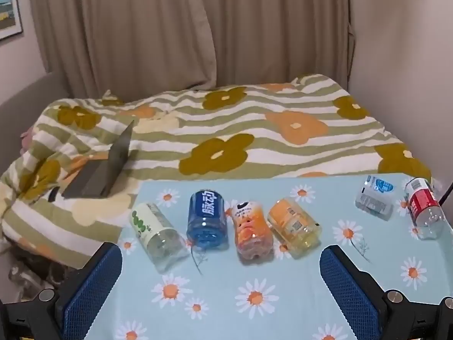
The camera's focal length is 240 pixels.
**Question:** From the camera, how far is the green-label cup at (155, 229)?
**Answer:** 36.3 centimeters.

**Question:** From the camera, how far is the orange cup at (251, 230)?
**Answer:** 35.1 centimeters.

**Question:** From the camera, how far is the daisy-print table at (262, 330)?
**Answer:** 28.0 centimeters.

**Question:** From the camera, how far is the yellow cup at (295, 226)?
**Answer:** 35.0 centimeters.

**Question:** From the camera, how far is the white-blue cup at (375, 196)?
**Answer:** 38.5 centimeters.

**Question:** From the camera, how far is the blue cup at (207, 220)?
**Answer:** 37.3 centimeters.

